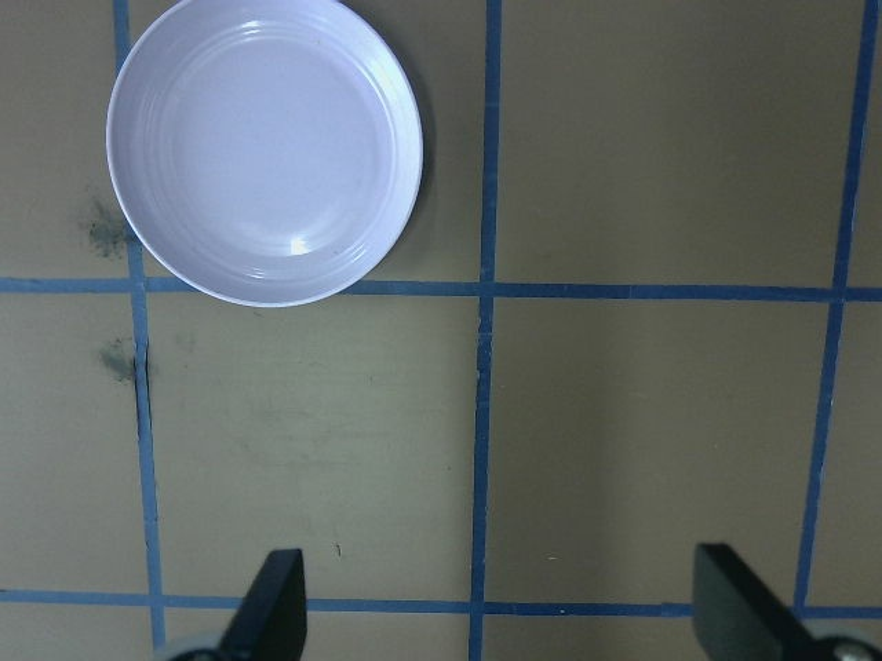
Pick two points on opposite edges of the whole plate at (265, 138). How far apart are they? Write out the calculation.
Real size: about 19.7 cm
Edges: (108, 152), (421, 152)
Size in pixels = 421 - 108 = 313 px
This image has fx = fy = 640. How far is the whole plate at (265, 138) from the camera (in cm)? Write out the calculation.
Distance from the camera = focal length * real size / size in pixels = 640 * 19.7 / 313 = 40.3 cm
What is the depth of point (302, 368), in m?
0.445
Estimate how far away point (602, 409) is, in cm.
44.8
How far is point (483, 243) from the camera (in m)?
0.430
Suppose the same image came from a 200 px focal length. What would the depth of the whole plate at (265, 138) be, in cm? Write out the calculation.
Distance from the camera = focal length * real size / size in pixels = 200 * 19.7 / 313 = 12.6 cm
